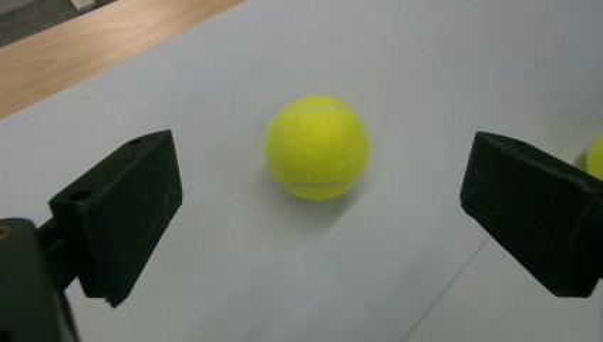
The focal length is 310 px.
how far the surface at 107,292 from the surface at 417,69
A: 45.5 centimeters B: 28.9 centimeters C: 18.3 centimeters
B
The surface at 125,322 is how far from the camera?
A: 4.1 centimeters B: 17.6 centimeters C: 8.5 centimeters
B
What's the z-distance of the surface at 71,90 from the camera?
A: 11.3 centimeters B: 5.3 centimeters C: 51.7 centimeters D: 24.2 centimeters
D
